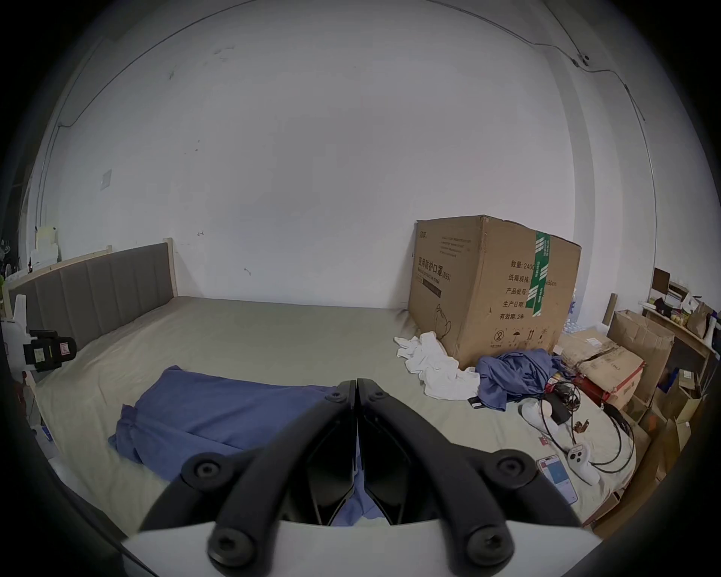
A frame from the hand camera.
Which has the larger distance to the camera, the spot at (411, 307) or the spot at (508, 281)?
The spot at (411, 307)
Which has the larger distance to the camera, the spot at (193, 381) or the spot at (314, 288)?
The spot at (314, 288)
Distance of the spot at (281, 268) from the lens?
111.2 cm
Tell me the distance from the viewpoint to the spot at (217, 290).
112.2 cm
What distance separates the spot at (256, 187) from the camera?
98.5 cm
Determine the distance from the spot at (508, 281) to the spot at (411, 307).
63.0 cm
How much distance lies between the spot at (256, 187) and the spot at (217, 290), point to point?
65.6 cm
Q: distance between the spot at (281, 268) and the spot at (193, 381)?
76.6 cm
